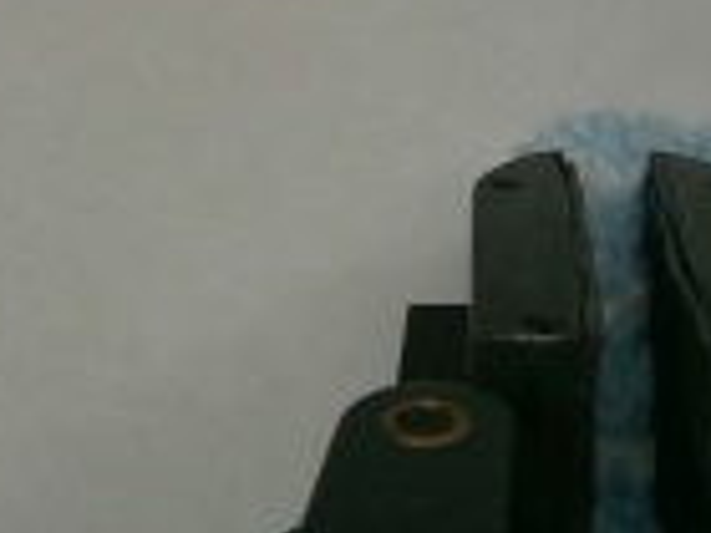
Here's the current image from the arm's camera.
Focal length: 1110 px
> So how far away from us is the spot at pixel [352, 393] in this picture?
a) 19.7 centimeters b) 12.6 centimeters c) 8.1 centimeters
b)
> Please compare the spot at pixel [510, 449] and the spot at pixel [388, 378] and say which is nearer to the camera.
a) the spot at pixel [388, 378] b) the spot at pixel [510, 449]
b)
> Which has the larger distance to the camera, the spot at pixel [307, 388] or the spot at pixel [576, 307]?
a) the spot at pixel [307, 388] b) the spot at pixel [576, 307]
a)
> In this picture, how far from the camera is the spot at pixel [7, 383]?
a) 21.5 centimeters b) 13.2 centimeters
b)
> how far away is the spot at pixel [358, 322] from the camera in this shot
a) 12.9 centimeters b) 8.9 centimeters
a)
